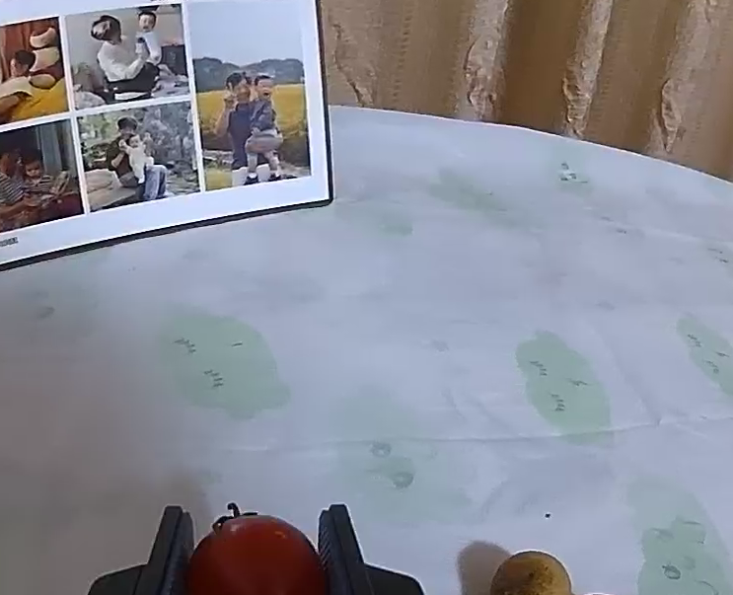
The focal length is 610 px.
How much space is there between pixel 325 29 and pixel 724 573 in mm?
628

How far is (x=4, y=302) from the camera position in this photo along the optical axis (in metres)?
0.251

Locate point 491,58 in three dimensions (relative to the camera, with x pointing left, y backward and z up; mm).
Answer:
(-141, -608, 255)

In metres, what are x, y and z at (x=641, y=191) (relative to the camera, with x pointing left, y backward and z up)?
(-0.247, -0.497, 0.098)

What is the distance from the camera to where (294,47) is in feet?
1.086

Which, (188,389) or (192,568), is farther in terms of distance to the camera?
(188,389)

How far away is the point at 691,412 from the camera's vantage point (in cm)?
26.9

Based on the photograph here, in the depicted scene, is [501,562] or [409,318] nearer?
[501,562]

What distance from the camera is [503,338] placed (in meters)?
0.288

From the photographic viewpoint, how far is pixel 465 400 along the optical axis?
24.9 centimetres

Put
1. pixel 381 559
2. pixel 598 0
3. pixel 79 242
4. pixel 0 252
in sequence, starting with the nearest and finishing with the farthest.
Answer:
pixel 381 559, pixel 0 252, pixel 79 242, pixel 598 0

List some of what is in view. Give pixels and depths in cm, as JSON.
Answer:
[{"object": "red tomato", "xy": [256, 587], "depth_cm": 9.8}, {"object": "cloth", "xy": [360, 331], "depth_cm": 27.4}]

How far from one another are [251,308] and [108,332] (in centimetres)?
6.6

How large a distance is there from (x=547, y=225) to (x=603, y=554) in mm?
250

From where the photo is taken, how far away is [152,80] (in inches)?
11.47

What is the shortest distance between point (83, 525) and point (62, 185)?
185 millimetres

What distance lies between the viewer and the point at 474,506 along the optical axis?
0.670ft

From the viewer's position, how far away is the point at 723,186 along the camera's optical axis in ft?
1.847
